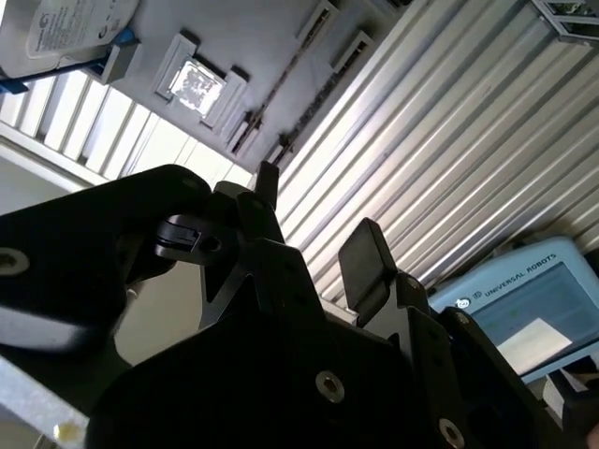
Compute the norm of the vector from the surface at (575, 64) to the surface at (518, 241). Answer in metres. roughly 0.179m
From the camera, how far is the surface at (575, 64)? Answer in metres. roughly 0.312m
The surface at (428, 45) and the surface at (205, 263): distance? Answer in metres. roughly 0.287m
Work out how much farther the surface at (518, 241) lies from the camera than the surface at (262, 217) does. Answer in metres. roughly 0.291m
